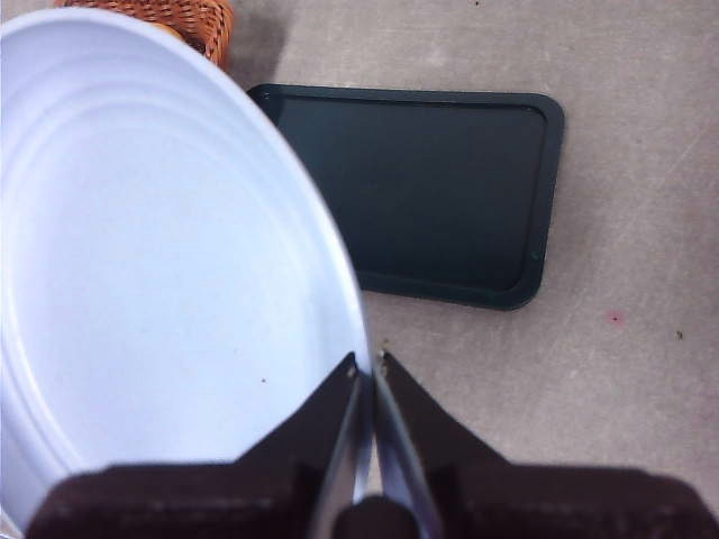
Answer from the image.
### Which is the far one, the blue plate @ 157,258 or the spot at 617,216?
The spot at 617,216 lies farther out.

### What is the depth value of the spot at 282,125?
Close to 424 millimetres.

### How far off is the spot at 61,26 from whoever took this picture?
135 millimetres.

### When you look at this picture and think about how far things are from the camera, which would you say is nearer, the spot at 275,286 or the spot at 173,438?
Going with the spot at 275,286.

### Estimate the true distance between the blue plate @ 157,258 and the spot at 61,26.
About 68 millimetres.

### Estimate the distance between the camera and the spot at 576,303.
The camera is 333 millimetres from the spot at 576,303.

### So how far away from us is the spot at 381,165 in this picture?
That's 391 millimetres.

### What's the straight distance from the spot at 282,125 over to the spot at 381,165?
Approximately 97 millimetres.

